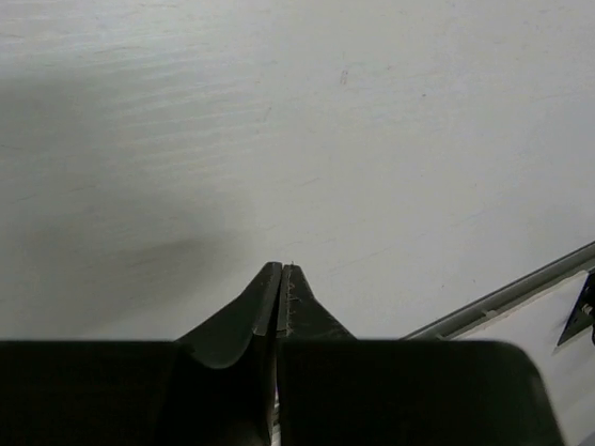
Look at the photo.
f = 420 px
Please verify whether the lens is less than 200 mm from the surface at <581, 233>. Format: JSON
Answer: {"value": false}
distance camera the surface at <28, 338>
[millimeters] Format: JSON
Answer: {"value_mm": 174}
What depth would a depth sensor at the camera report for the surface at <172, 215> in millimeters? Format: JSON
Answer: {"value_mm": 180}
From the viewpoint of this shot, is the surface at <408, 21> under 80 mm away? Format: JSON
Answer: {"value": false}
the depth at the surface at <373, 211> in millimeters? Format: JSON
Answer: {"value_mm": 241}
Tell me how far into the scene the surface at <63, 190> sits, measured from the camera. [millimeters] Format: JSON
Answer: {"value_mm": 154}
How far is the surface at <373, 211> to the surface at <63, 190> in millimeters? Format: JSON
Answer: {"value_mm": 157}
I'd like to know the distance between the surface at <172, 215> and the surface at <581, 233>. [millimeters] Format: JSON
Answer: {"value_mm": 394}
